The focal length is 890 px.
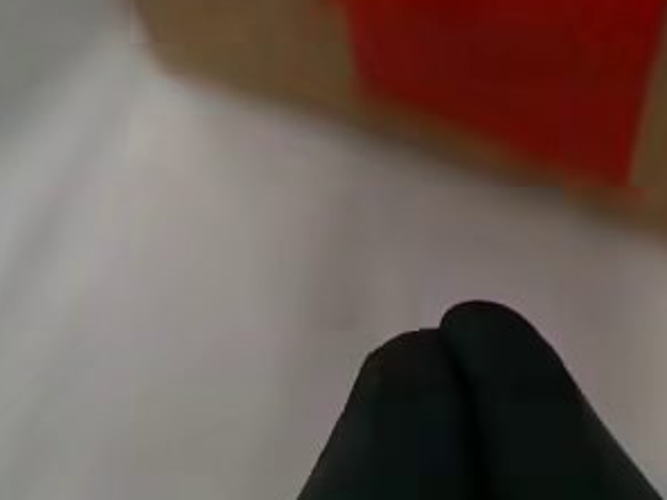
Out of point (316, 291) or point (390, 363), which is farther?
point (316, 291)

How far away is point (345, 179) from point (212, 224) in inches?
1.02

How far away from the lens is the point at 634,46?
118 millimetres

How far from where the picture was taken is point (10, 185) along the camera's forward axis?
0.598 feet

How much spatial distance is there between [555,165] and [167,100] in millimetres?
85

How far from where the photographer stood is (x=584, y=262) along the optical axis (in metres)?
0.146

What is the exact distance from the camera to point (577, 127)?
0.135m

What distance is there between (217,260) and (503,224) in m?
0.051

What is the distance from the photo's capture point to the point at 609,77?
0.124 meters

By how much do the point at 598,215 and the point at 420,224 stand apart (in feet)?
0.102

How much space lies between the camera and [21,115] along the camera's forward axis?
194 millimetres

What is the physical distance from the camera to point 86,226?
172 millimetres

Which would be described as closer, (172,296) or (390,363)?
(390,363)

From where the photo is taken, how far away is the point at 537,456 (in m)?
0.064

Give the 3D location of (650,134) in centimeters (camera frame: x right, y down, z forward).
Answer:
(4.7, -1.7, 12.8)

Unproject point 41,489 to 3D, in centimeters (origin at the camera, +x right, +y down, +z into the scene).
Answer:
(-4.5, 3.7, 13.8)

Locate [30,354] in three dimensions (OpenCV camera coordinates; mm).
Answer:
(-52, 18, 155)

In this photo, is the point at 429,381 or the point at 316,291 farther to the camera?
the point at 316,291

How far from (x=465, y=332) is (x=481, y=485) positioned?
2.0 cm

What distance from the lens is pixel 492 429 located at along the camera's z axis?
6.9cm
